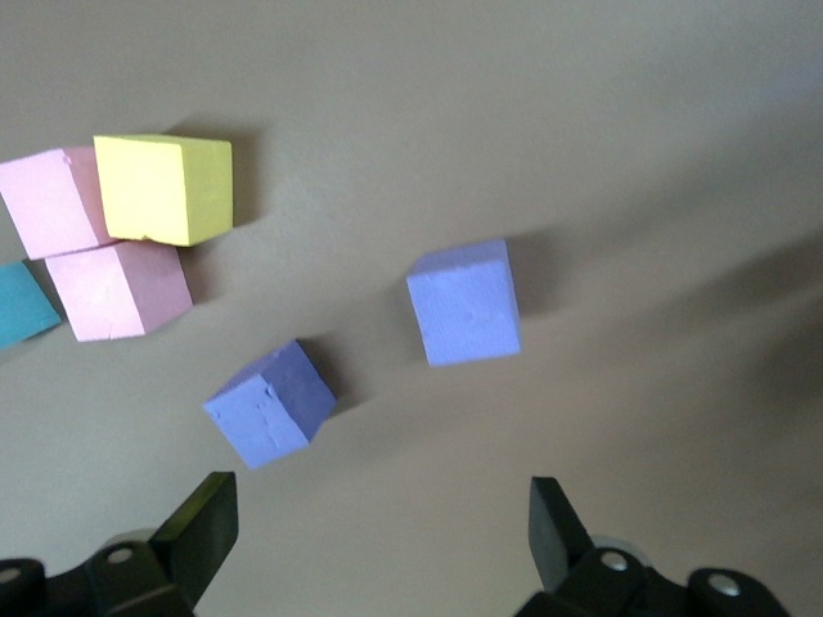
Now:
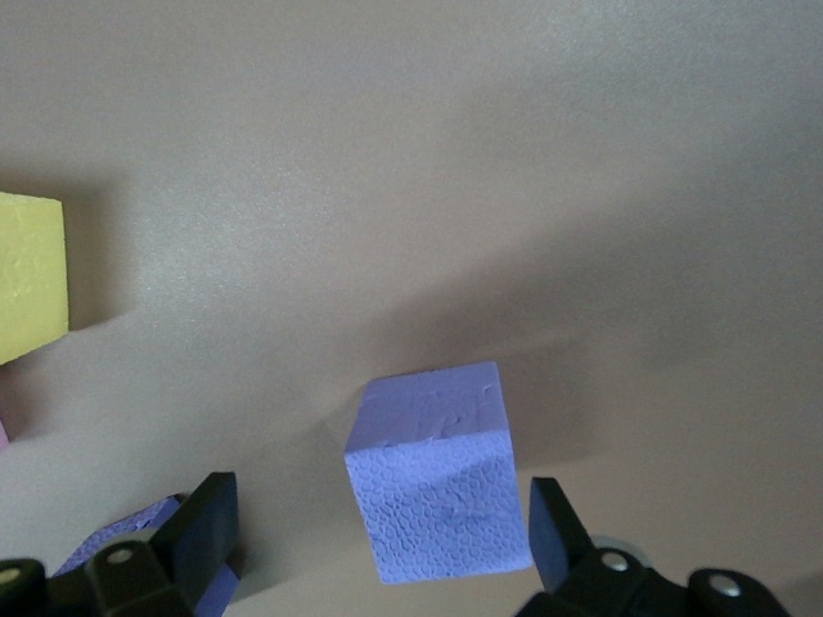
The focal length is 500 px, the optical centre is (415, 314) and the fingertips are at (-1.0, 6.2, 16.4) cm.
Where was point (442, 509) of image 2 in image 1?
[465, 314]
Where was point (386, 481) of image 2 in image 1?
[431, 295]
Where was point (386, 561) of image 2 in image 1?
[432, 348]
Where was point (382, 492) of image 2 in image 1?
[429, 302]
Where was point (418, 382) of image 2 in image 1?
[454, 251]
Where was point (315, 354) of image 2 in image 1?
[388, 237]
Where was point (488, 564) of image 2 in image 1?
[493, 350]
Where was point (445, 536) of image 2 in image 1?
[467, 332]
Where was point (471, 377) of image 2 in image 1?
[487, 245]
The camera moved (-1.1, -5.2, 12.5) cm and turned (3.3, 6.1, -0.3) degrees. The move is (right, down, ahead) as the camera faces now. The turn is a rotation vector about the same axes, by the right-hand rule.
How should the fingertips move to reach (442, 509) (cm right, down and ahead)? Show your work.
Match in image 1: (465, 314)
Lens distortion: small
With the camera's turn undone = (465, 314) rotated by (-3.3, -6.1, 0.3) degrees = (412, 343)
Parallax in y = 343 - 509 = -166 px
Pixels from centre = 343 - 314 = 29 px
Depth = (focal length * move down - pixels from centre * move ahead) / parallax = (500 * (-5.2) - 29 * 12.5) / (-166) = (-2600 - 362.5) / (-166) = -2962.5 / (-166) = 17.8 cm
Right of the camera = (x - centre x) * depth / focal length = (442 - 415) * 17.8 / 500 = 1.0 cm
Down from the camera = (y - centre y) * depth / focal length = (509 - 314) * 17.8 / 500 = 6.9 cm
From the fingertips = (right, down, depth) - fingertips = (1.0, 6.9, 17.8) - (-1.0, 6.2, 16.4) = (2.0, 0.7, 1.4) cm
Between the fingers? maybe
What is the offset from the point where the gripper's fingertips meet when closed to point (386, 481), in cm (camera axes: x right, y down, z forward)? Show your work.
Match in image 1: (431, 295)
Lens distortion: small
With the camera's turn undone = (431, 295) rotated by (-3.3, -6.1, 0.3) degrees = (378, 324)
Parallax in y = 324 - 481 = -157 px
Pixels from centre = 324 - 314 = 10 px
Depth = (focal length * move down - pixels from centre * move ahead) / parallax = (500 * (-5.2) - 10 * 12.5) / (-157) = (-2600 - 125) / (-157) = -2725 / (-157) = 17.4 cm
Right of the camera = (x - centre x) * depth / focal length = (386 - 415) * 17.4 / 500 = -1.0 cm
Down from the camera = (y - centre y) * depth / focal length = (481 - 314) * 17.4 / 500 = 5.8 cm
From the fingertips = (right, down, depth) - fingertips = (-1.0, 5.8, 17.4) - (-1.0, 6.2, 16.4) = (0.0, -0.4, 1.0) cm
Between the fingers? maybe
